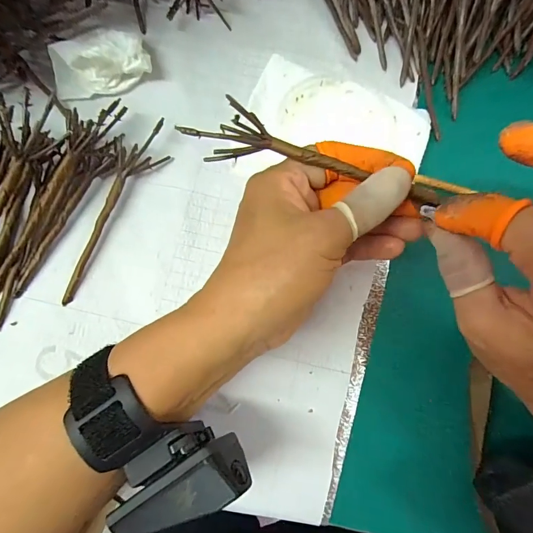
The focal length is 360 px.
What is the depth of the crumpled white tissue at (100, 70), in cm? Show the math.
Endpoints: (54, 76), (150, 57)
Real size ≈ 7.3 cm
Size in pixels = sqrt((150 - 54)^2 + (76 - 57)^2) = 98 px
Depth = focal length * real size / size in pixels = 360 * 7.3 / 98 = 26.8 cm
